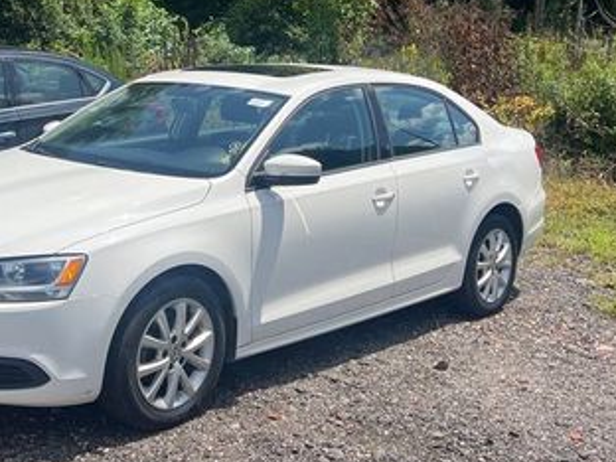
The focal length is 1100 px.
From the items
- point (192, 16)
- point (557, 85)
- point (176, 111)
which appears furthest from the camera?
point (192, 16)

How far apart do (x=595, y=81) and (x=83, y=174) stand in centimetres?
840

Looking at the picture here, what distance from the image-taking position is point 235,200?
522 centimetres

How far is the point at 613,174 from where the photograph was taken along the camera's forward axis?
39.3ft

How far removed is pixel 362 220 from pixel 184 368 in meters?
1.39

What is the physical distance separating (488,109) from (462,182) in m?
6.42

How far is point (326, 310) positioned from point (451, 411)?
2.54ft

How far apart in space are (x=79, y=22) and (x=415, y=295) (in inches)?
570

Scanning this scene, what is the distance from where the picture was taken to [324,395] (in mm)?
5528

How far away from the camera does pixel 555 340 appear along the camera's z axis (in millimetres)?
6853

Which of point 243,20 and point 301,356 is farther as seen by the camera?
point 243,20

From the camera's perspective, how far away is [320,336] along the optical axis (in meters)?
6.42

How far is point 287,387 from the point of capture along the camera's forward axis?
5.60 metres

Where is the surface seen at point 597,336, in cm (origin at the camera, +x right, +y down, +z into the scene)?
(175, 63, 703)

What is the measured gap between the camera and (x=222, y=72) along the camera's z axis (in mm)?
6327

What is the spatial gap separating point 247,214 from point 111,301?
90cm

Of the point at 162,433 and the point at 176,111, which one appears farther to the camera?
the point at 176,111

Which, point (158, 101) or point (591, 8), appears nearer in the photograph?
point (158, 101)

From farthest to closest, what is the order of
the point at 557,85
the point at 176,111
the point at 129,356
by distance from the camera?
the point at 557,85
the point at 176,111
the point at 129,356

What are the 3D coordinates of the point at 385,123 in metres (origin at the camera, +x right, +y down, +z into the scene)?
(0.44, -0.61, 6.26)

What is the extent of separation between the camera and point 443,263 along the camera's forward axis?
21.4 feet

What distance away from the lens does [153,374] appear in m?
4.87

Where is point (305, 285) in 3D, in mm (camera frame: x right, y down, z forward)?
(-19, 268, 5574)
